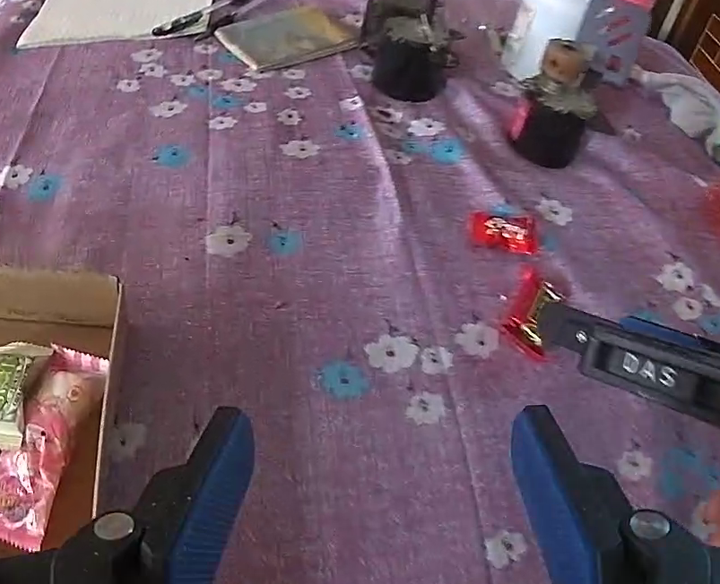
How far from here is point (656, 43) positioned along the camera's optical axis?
0.618 meters

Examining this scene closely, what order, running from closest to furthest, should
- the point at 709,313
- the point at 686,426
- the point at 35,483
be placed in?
the point at 35,483
the point at 686,426
the point at 709,313

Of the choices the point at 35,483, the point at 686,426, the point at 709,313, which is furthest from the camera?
the point at 709,313

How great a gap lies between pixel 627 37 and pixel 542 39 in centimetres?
7.9

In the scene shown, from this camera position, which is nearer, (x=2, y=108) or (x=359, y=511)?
(x=359, y=511)

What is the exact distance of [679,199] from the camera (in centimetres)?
40.5

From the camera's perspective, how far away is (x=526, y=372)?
0.291 meters

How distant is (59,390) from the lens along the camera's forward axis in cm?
21.5

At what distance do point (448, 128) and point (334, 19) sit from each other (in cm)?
19.1

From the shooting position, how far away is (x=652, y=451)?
26.8 centimetres

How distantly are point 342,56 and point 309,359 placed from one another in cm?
30.8

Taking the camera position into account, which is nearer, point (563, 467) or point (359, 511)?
point (563, 467)

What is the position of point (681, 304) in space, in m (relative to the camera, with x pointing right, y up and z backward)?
(0.223, -0.011, -0.338)

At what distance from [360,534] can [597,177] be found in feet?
1.068

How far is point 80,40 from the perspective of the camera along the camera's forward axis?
42.4 cm

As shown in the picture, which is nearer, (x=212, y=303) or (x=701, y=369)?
(x=701, y=369)

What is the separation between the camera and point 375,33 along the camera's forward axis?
0.444 metres

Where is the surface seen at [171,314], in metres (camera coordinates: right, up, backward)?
(-0.097, -0.012, -0.274)

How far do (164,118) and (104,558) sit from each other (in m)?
0.359

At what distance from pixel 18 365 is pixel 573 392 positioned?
28.3cm

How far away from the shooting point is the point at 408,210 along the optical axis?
34.4 centimetres

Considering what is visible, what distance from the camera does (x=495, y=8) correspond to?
54.5cm

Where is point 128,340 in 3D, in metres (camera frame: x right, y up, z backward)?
(-0.116, -0.025, -0.261)
